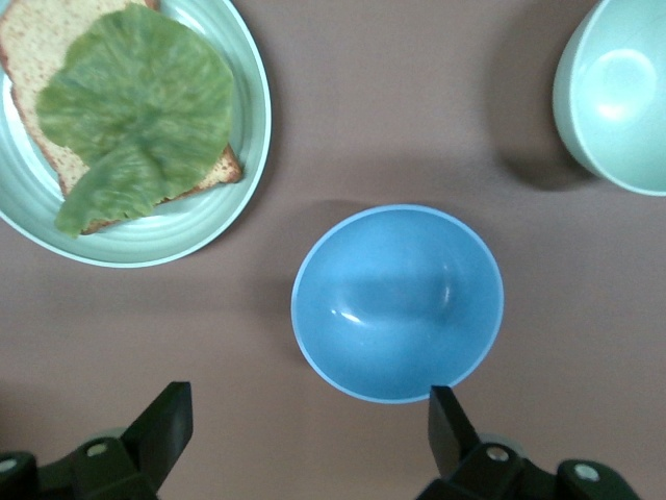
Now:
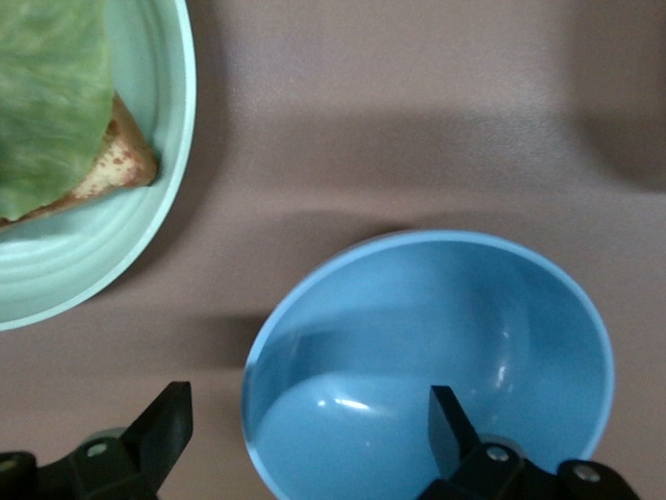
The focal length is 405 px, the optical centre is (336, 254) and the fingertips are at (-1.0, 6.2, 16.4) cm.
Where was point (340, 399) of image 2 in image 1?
[346, 314]
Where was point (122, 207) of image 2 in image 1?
[218, 196]
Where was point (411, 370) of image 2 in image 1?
[390, 302]
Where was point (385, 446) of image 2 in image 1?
[373, 347]
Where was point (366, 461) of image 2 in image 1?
[361, 354]
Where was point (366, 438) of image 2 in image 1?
[361, 340]
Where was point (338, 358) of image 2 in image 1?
[345, 288]
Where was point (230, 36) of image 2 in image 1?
[285, 98]
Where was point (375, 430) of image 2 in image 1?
[366, 336]
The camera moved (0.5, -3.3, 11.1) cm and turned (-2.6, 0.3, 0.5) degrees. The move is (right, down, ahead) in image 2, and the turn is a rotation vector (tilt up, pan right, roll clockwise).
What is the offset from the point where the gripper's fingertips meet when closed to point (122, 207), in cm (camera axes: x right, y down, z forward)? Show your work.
In image 1: (218, 196)
Lens distortion: small
With the camera's turn undone = (218, 196) rotated by (2.6, -0.3, -0.5) degrees = (214, 178)
Parallax in x = 214 - 122 = 92 px
Pixels from centre = 214 - 336 = -122 px
Depth = (focal length * move right - pixels from centre * move ahead) / parallax = (405 * 0.5 - (-122) * 11.1) / 92 = (202.5 - (-1354.2)) / 92 = 1556.7 / 92 = 16.9 cm
Right of the camera = (x - centre x) * depth / focal length = (122 - 336) * 16.9 / 405 = -8.9 cm
Down from the camera = (y - centre y) * depth / focal length = (207 - 254) * 16.9 / 405 = -2.0 cm
Offset = (right, down, depth) - fingertips = (-8.9, -2.0, 16.9) - (-1.0, 6.2, 16.4) = (-7.9, -8.2, 0.5) cm
Between the fingers? no
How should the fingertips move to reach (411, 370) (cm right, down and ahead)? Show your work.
In image 1: (390, 302)
Lens distortion: small
With the camera's turn undone = (390, 302) rotated by (2.6, -0.3, -0.5) degrees = (388, 283)
Parallax in y = 283 - 370 = -87 px
Pixels from centre = 283 - 254 = 29 px
Depth = (focal length * move down - pixels from centre * move ahead) / parallax = (405 * (-3.3) - 29 * 11.1) / (-87) = (-1336.5 - 321.9) / (-87) = -1658.4 / (-87) = 19.1 cm
Right of the camera = (x - centre x) * depth / focal length = (411 - 336) * 19.1 / 405 = 3.5 cm
Down from the camera = (y - centre y) * depth / focal length = (370 - 254) * 19.1 / 405 = 5.5 cm
Offset = (right, down, depth) - fingertips = (3.5, 5.5, 19.1) - (-1.0, 6.2, 16.4) = (4.5, -0.7, 2.7) cm
Between the fingers? no
